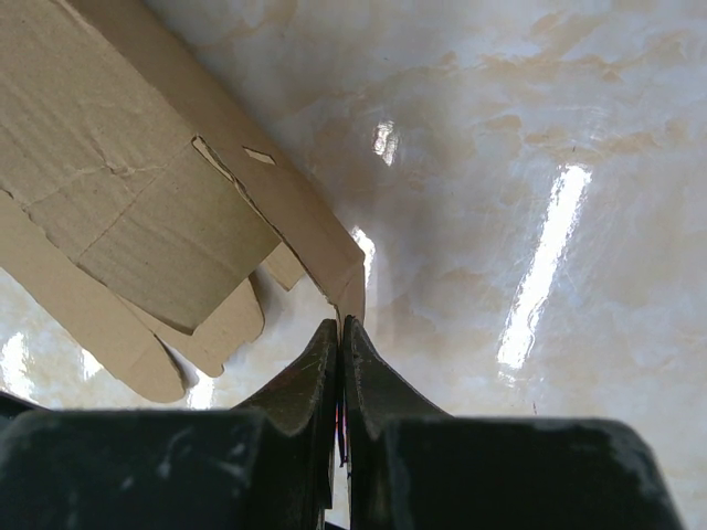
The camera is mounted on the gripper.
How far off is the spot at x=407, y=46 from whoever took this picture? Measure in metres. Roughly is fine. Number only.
0.18

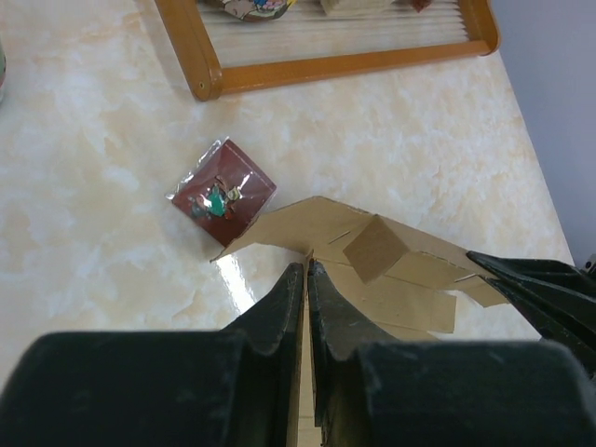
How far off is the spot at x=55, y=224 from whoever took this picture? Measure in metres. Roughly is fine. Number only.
0.24

